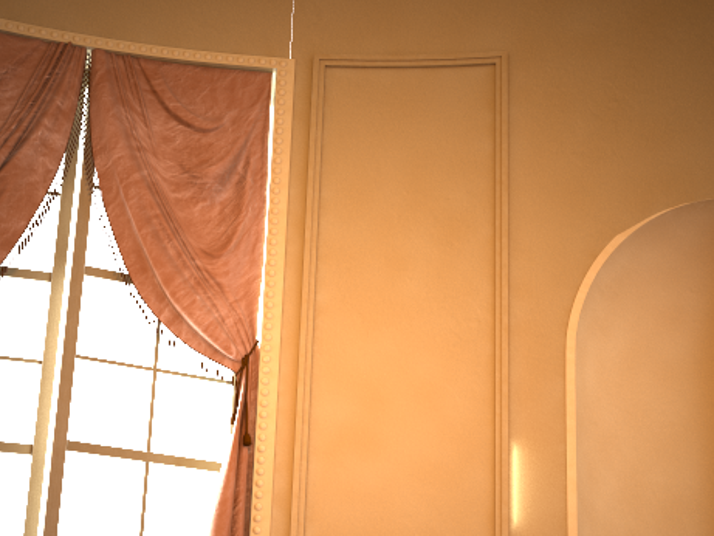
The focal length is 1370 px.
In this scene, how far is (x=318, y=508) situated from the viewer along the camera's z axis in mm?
4395

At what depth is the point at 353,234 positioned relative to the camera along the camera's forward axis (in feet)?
15.7

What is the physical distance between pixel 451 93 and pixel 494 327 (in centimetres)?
91

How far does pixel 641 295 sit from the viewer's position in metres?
4.78

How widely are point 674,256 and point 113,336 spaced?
1.94 meters

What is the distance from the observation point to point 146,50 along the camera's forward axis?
4.97 m

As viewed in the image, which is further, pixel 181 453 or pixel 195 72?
pixel 195 72

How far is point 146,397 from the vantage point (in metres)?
4.65

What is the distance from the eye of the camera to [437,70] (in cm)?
500

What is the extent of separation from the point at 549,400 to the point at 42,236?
185cm

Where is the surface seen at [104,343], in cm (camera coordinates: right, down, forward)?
(-86, 26, 465)

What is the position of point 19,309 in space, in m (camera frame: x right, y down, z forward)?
(-1.16, 0.14, 4.71)

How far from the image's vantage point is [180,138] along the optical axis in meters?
4.88

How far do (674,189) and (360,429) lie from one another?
1317 mm

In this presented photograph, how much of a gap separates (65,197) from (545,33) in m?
1.80

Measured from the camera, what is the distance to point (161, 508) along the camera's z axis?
4.53m

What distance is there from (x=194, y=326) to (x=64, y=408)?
0.51 m

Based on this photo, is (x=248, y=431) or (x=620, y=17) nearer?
(x=248, y=431)

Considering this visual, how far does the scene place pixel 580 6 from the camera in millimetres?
5002

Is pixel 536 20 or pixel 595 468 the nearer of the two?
pixel 595 468

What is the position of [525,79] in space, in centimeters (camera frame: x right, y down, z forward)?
(60, -66, 494)
